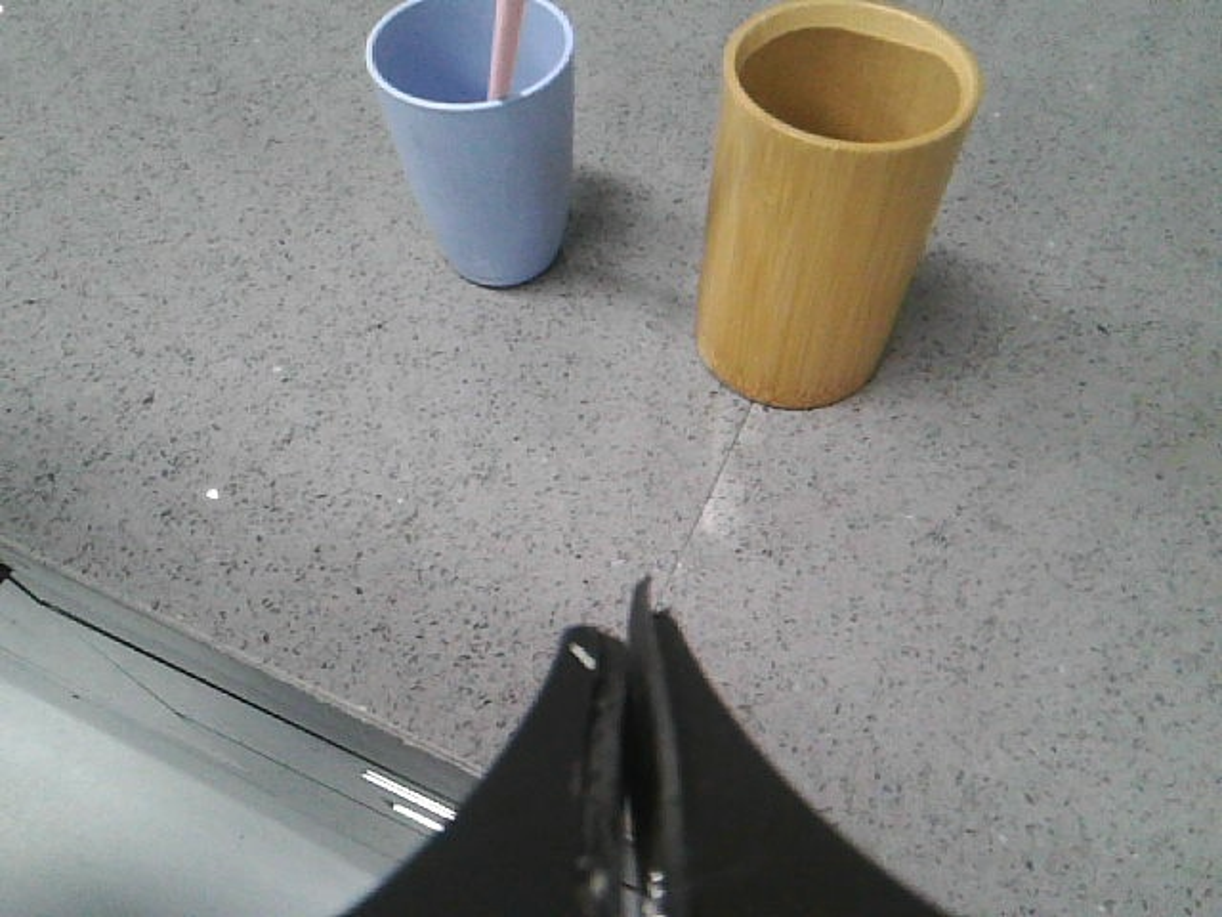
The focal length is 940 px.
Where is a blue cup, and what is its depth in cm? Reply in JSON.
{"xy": [476, 132], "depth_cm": 34.1}
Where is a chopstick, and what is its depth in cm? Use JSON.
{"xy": [508, 46], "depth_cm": 31.7}
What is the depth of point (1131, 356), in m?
0.402
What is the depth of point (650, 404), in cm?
39.2
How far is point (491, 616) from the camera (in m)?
0.340
